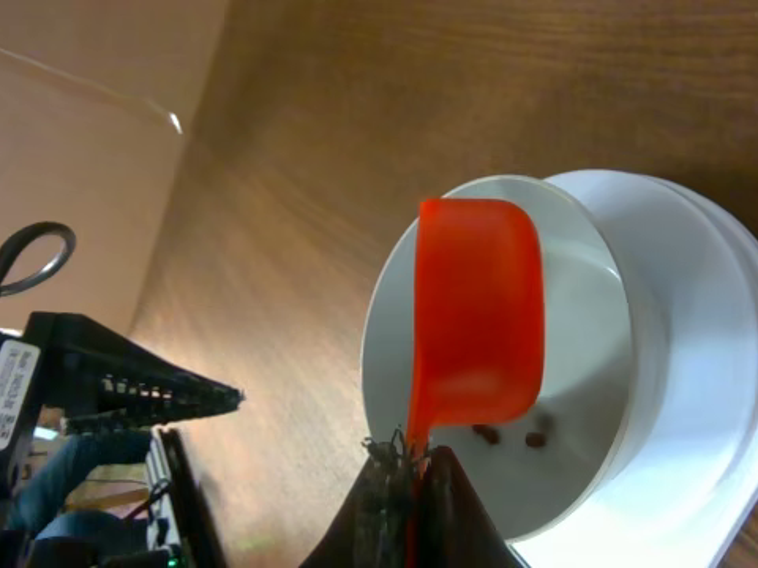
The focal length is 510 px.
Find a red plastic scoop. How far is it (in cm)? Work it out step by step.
Location: (480, 325)
Edges: (474, 423), (484, 199)
Apparent size = sqrt((484 - 474)^2 + (423 - 199)^2) = 224 px
True size ≈ 5.5 cm
Depth = focal length * true size / apparent size = 510 * 5.5 / 224 = 12.5 cm
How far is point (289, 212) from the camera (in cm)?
50.2
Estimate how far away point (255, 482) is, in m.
0.456
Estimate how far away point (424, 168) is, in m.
0.350
